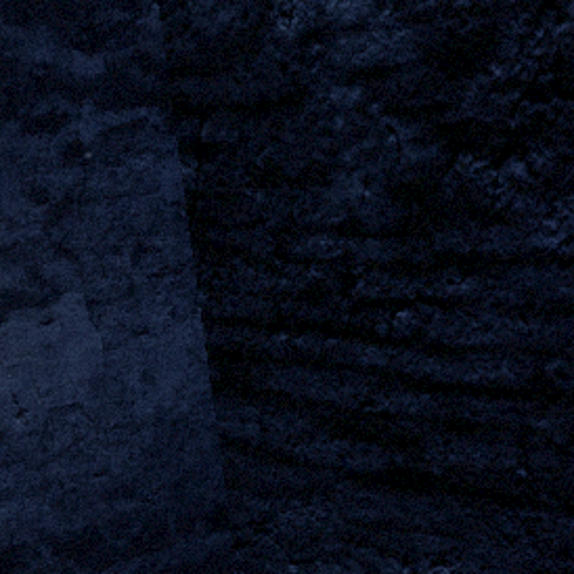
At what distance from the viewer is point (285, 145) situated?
3.37 ft

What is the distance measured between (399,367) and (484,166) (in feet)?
1.05

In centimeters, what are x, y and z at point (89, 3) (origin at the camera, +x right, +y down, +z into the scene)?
(-110, -155, 382)

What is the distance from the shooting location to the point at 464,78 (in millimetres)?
902

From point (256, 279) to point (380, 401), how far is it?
11.0 inches

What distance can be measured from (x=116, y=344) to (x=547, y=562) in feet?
11.6

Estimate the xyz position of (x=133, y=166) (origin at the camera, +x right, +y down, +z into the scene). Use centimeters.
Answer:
(-92, -70, 404)

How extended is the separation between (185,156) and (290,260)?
9.6 inches

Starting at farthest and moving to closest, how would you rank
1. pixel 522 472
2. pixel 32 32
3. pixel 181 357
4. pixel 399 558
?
pixel 181 357, pixel 32 32, pixel 399 558, pixel 522 472

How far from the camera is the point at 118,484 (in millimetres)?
4373

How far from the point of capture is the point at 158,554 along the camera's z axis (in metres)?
4.55

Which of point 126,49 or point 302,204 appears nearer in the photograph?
point 302,204

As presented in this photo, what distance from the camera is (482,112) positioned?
901 mm

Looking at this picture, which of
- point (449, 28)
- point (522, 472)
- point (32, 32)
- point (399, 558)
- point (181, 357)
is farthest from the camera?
point (181, 357)

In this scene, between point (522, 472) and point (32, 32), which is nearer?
point (522, 472)

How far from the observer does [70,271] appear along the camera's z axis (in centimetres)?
404

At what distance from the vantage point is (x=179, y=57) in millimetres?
1071

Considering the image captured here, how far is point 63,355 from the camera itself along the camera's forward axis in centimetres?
412

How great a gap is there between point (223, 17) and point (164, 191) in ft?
10.4

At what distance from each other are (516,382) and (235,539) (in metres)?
0.62

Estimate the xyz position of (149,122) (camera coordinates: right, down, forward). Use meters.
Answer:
(-0.81, -0.95, 4.02)

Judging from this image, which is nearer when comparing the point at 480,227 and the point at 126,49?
the point at 480,227

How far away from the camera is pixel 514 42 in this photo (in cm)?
87
